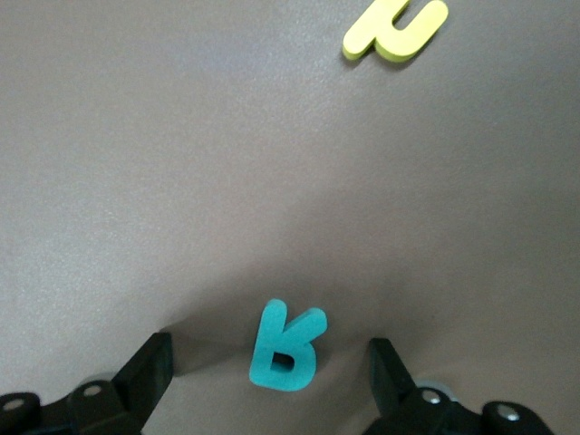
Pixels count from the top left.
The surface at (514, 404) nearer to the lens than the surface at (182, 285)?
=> yep
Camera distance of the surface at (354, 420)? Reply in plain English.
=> I'd estimate 145 millimeters.
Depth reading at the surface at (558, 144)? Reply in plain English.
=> The depth is 132 millimeters.
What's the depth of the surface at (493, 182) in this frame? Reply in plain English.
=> Estimated at 134 millimeters.
